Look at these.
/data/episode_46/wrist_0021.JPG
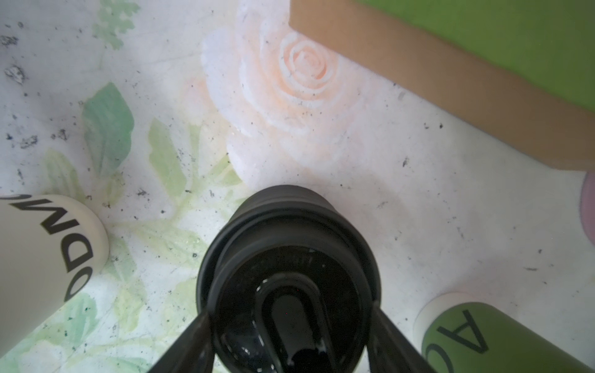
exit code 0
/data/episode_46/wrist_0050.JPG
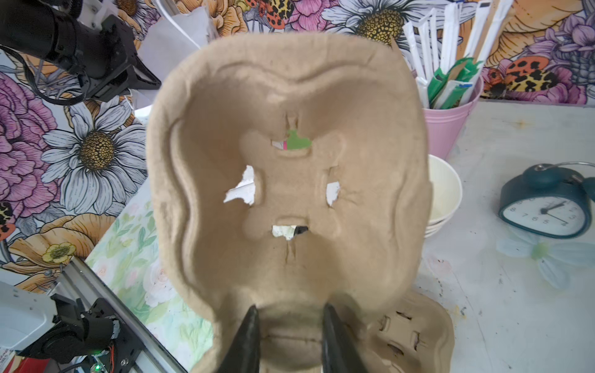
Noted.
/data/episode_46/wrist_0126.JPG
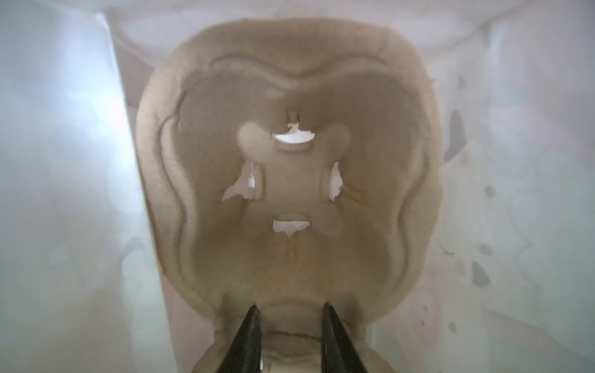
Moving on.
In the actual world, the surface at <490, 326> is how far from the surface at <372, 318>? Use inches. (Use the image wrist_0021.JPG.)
Close to 4 in.

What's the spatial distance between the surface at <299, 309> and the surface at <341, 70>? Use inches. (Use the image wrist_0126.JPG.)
Just about 4 in.

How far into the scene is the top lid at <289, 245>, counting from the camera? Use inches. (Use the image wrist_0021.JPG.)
I'd say 3 in.

